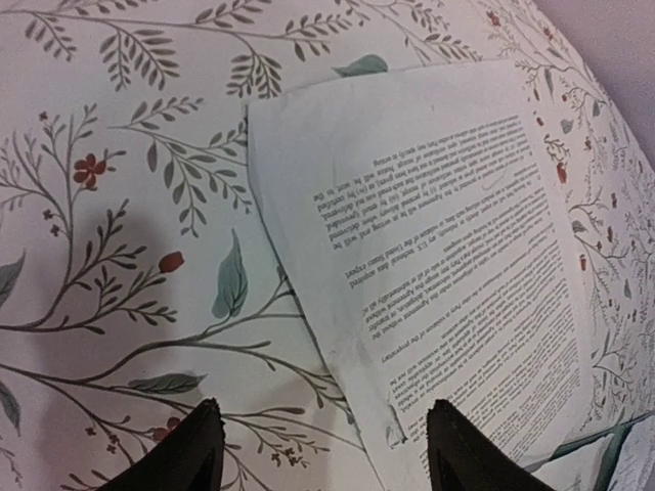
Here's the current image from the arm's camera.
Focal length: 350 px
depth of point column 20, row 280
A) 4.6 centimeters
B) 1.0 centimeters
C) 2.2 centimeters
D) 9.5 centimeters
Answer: D)
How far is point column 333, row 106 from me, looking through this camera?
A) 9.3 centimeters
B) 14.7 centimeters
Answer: B)
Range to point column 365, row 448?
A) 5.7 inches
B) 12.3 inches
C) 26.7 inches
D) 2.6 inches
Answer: A)
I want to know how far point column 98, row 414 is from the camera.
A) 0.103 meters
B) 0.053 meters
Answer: A)
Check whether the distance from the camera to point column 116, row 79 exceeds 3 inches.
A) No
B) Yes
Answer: B)
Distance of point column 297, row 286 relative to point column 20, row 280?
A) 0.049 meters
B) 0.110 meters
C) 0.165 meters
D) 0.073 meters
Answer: B)
